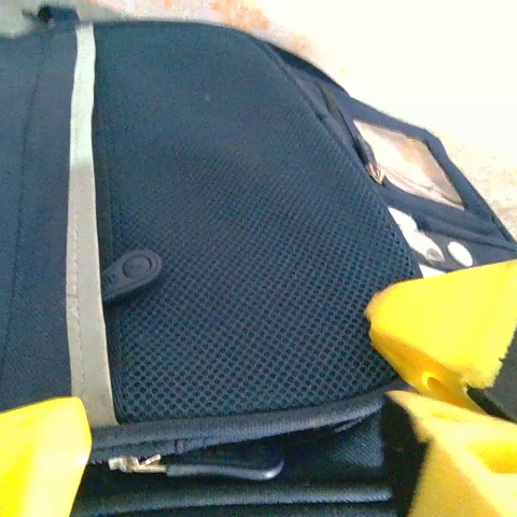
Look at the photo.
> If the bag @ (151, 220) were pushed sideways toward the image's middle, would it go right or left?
right
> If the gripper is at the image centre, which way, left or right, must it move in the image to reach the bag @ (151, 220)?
left
